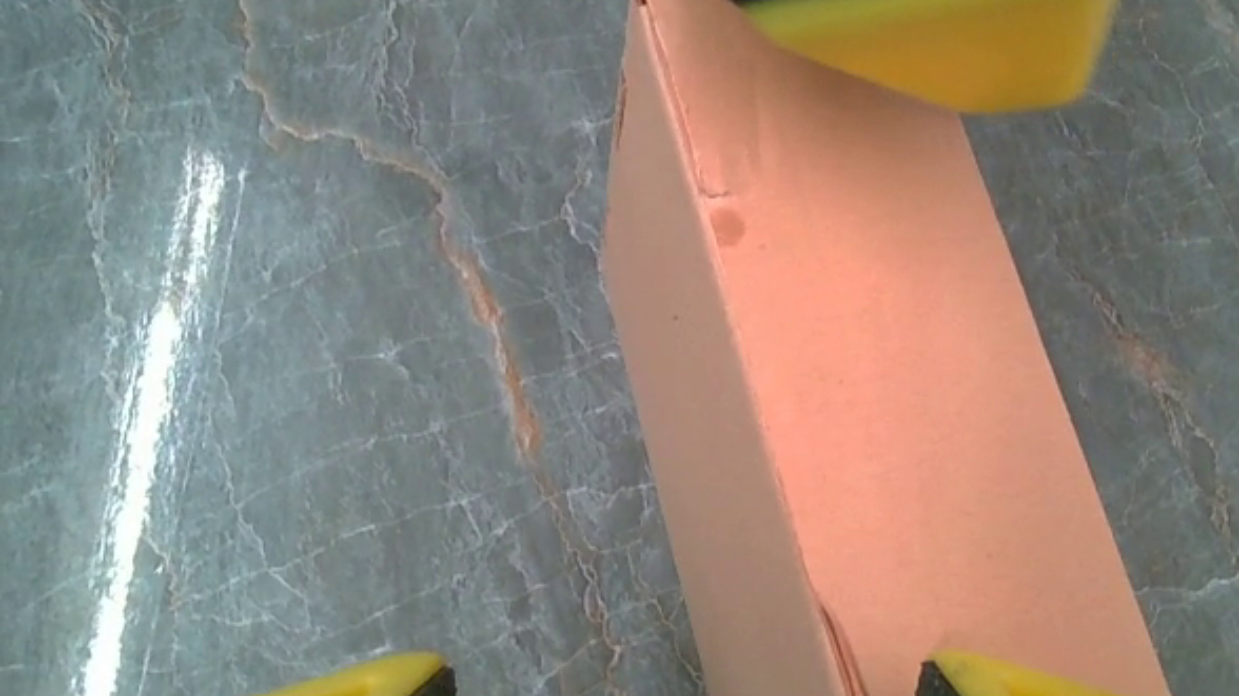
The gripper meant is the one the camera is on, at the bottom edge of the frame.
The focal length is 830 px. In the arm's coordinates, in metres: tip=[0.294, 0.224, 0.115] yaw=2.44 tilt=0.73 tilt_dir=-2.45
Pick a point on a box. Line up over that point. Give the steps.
Box: at (886, 370)
Spot straight below the gripper: (615, 650)
Error right in the image ≈ 0.027 m
Error up in the image ≈ 0.040 m
Image right, in the arm's axes = (cos(yaw), sin(yaw)) = (cos(2.44), sin(2.44)) = (-0.764, 0.645)
Image up, in the arm's axes = (-sin(yaw), cos(yaw)) = (-0.645, -0.764)
Move = error right × image right + error up × image up = 0.027 × (-0.764, 0.645) + 0.040 × (-0.645, -0.764) = (-0.046, -0.013) m
New position = tip + move = (0.294, 0.224) + (-0.046, -0.013) = (0.248, 0.211) m
Distance to move = √((-0.046)² + (-0.013)²) = 0.048 m
Lined up already (within 0.02 m)? 0.048 ≥ 0.02, so no
